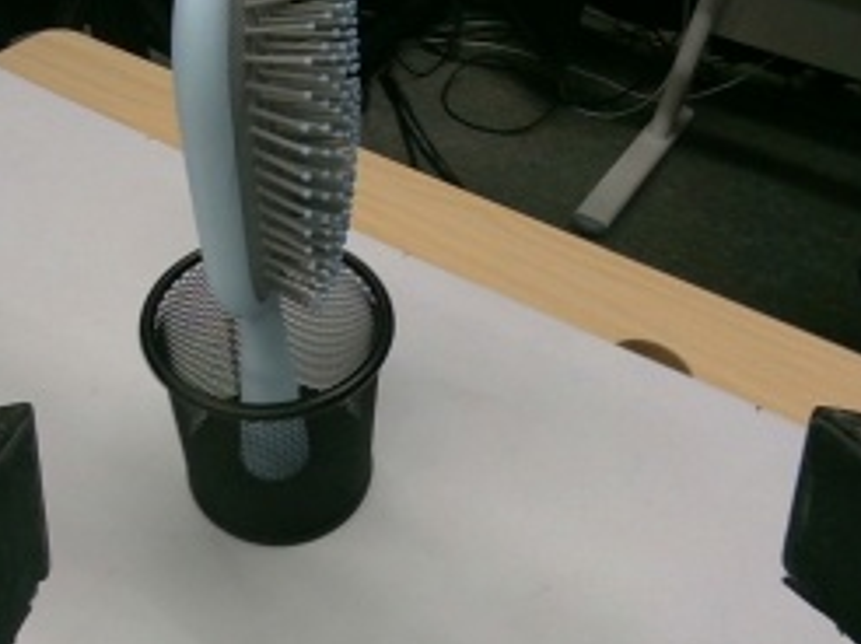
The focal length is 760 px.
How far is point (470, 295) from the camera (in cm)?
42.0
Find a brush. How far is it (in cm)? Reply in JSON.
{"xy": [267, 12], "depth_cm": 18.0}
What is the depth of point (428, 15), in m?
1.869
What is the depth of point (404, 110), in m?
1.667
